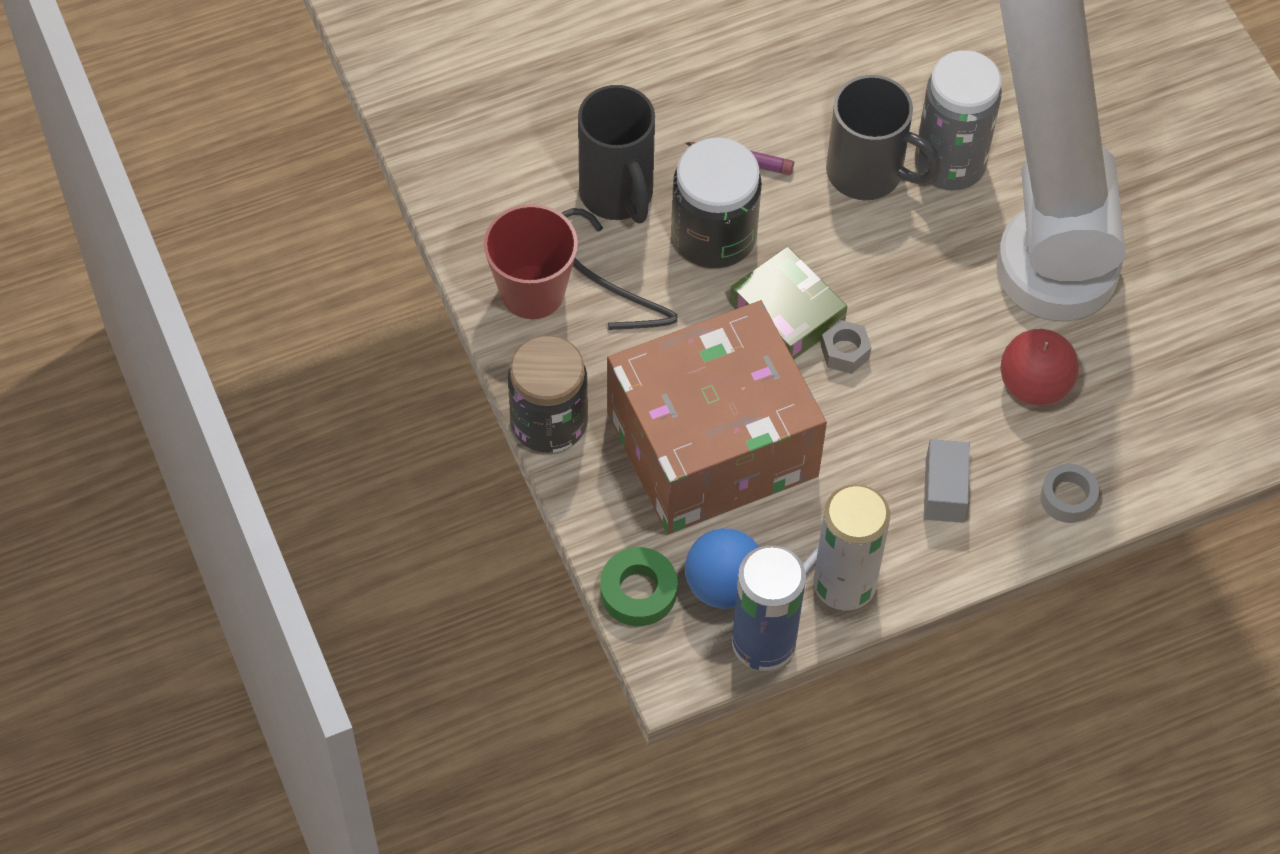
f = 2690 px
How far apart, point to point, are the spot at [1009, 293] and the can at [851, 547]? No need to be exact. 0.4 meters
Depth reading at the mug at [616, 153]? No need to be exact. 2.3 meters
Report the depth value at the can at [851, 547]. No need to be exact. 2.1 meters
Work out whether the spot at [1053, 120] or the spot at [31, 501] is the more distant one. the spot at [31, 501]
The spot at [853, 677] or the spot at [505, 262], which one's closer? the spot at [505, 262]
Please verify whether the lens is less than 3 meters from the spot at [1009, 293]. Reply YES or NO. YES
distance camera the spot at [722, 430]
No need to be exact. 2.2 meters
What depth would a depth sensor at the camera report for the spot at [433, 294]? No need to be exact. 3.4 meters
